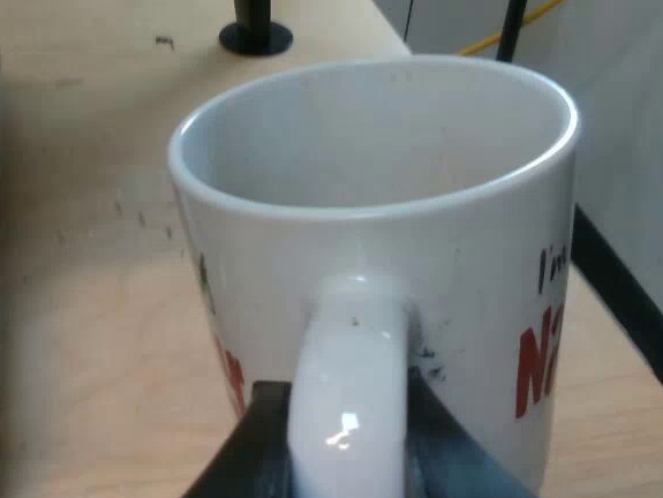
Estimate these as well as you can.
The Euclidean distance from pixel (275, 324) to the white mug at (376, 211) measures 3.3 cm.
Checking pixel (76, 468) against the white mug at (376, 211), the farther from the camera turns out to be pixel (76, 468).
Of pixel (275, 324) and pixel (170, 430), the more distant from the viewpoint is pixel (170, 430).
Measured point to point, pixel (430, 469) and pixel (358, 203) are 11.2 cm apart.
Of pixel (358, 203) and pixel (430, 469), the one in front from the camera's view is pixel (430, 469).
